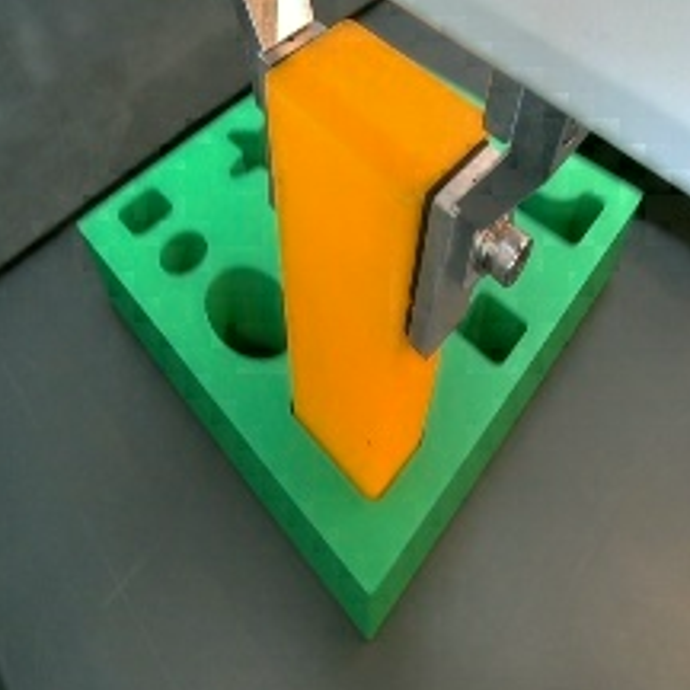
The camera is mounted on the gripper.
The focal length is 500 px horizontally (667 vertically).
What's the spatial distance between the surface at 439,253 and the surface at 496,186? 17 millimetres or so.
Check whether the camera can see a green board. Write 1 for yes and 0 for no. 1
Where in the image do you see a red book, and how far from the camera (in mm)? This photo doesn't show any red book.
